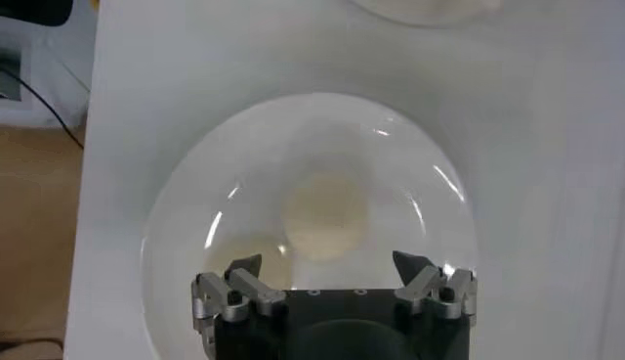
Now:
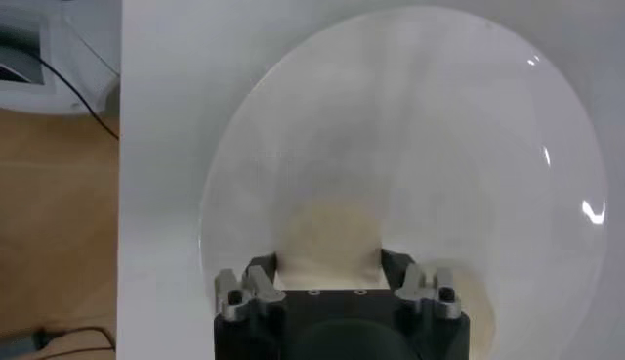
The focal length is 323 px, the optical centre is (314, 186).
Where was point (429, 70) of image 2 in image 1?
[333, 137]
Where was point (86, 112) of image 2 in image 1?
[58, 126]
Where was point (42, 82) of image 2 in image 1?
[19, 99]
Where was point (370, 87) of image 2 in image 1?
[286, 148]
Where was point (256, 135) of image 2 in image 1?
[191, 182]
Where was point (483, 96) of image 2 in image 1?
[377, 158]
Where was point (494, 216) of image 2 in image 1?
[386, 252]
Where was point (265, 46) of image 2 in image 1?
[204, 112]
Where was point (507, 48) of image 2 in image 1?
[394, 124]
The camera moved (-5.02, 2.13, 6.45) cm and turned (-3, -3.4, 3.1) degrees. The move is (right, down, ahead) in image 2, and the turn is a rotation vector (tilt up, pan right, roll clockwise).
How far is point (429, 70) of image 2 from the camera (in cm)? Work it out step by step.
Match in image 1: (333, 137)
Lens distortion: small
With the camera's turn undone = (333, 137) rotated by (3, 3.4, -3.1) degrees = (349, 118)
Parallax in x = 349 - 429 = -80 px
Pixels from centre = 349 - 314 = 35 px
Depth = (focal length * move right - pixels from centre * move ahead) / parallax = (323 * (-5.02) - 35 * 6.45) / (-80) = (-1621.46 - 225.75) / (-80) = -1847.21 / (-80) = 23.1 cm
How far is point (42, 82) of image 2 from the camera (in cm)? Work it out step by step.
Match in image 1: (19, 99)
Lens distortion: small
With the camera's turn undone = (19, 99) rotated by (3, 3.4, -3.1) degrees = (44, 101)
Parallax in y = 101 - 82 = 19 px
Pixels from centre = 101 - 186 = -85 px
Depth = (focal length * move down - pixels from centre * move ahead) / parallax = (323 * 2.13 - (-85) * 6.45) / 19 = (687.99 - (-548.25)) / 19 = 1236.24 / 19 = 65.1 cm
